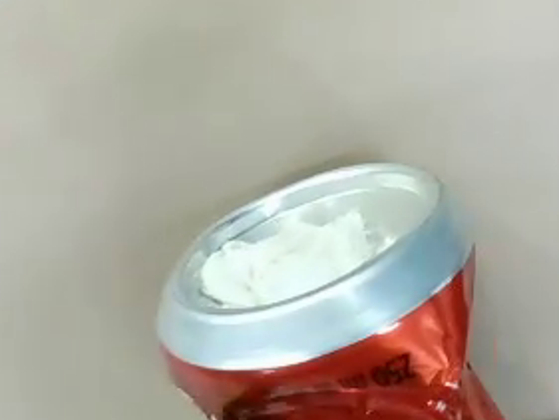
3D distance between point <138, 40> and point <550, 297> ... 0.095 m.
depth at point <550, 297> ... 0.137 m.
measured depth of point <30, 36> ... 0.135 m.
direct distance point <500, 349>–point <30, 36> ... 0.113 m.
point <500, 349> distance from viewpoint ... 0.140 m.
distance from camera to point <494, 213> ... 0.135 m.
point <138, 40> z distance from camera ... 0.134 m.
